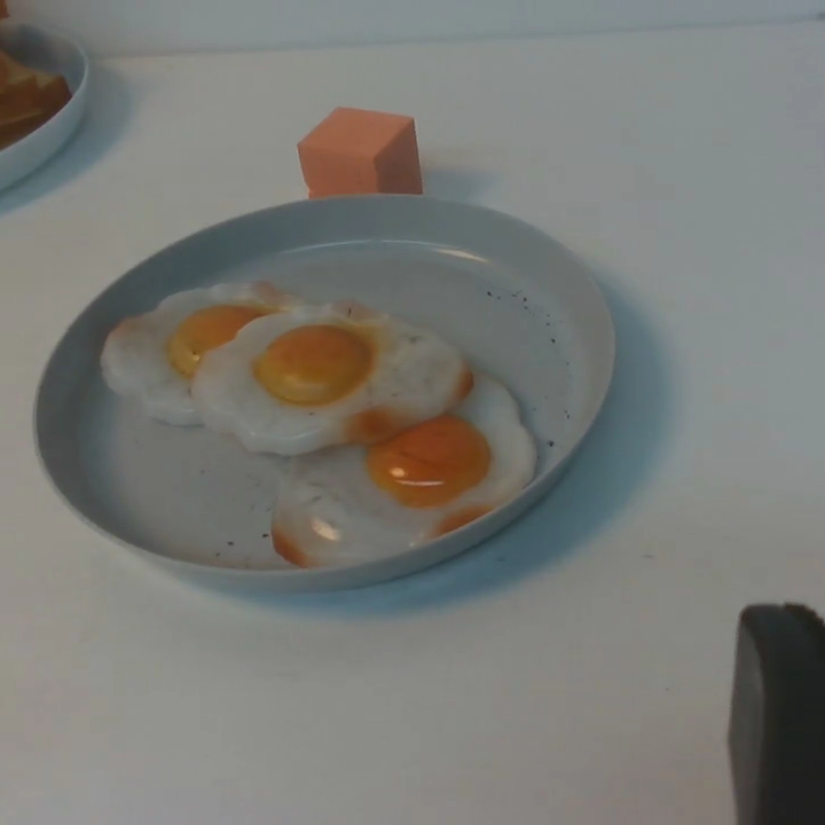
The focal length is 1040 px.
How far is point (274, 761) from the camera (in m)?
0.254
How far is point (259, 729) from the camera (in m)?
0.261
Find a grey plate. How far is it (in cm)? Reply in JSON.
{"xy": [468, 288], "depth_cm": 38.0}
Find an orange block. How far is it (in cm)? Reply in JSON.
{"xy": [361, 151], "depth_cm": 39.6}
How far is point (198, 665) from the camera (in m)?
0.276
